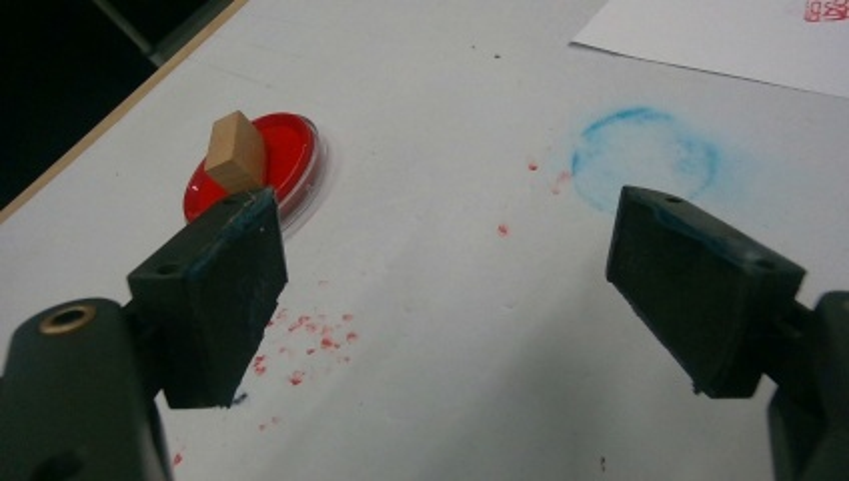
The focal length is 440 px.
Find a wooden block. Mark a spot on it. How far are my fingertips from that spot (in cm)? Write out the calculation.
Where the fingertips would meet: at (443, 221), depth ≈ 10.8 cm
Wooden block: at (235, 153), depth ≈ 18.6 cm
Forward = object depth - fingertip depth = 18.6 - 10.8 = 7.8 cm
Right of the fingertips ≈ -8.6 cm
Down from the fingertips ≈ -3.3 cm
Total distance = √(forward² + right² + down²) = √(7.8² + (-8.6)² + (-3.3)²) = 12.1 cm
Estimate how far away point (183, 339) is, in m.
0.070
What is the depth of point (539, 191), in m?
0.159
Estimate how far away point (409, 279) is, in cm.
16.0
